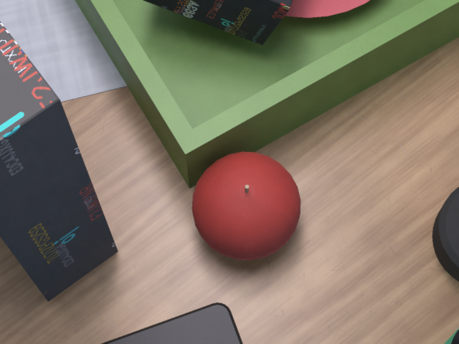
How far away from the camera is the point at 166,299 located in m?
0.809

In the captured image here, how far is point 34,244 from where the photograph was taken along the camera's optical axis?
690 mm

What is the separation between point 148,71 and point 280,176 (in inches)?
4.39

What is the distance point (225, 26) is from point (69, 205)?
212mm

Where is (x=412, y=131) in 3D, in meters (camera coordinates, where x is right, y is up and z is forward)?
(0.131, 0.029, 0.846)

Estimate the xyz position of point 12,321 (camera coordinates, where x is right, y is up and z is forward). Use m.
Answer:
(-0.148, -0.102, 0.805)

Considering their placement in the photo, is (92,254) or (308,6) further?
(308,6)

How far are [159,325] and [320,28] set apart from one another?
0.249m

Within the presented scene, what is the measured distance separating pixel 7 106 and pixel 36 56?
32.8 centimetres

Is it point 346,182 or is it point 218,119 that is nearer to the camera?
point 218,119

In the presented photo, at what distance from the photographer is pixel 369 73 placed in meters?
0.827

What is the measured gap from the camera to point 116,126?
0.848 metres

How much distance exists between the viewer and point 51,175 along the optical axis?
0.617 metres

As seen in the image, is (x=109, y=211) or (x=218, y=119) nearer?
(x=218, y=119)

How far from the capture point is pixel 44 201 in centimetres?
64.1

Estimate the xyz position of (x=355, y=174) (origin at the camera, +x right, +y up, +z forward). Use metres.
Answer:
(0.089, -0.002, 0.836)

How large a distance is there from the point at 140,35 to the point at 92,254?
0.178m

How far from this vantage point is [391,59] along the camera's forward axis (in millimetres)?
825

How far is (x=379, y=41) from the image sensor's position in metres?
0.786

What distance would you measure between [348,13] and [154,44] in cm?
14.5

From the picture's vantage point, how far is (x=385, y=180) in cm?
83.5
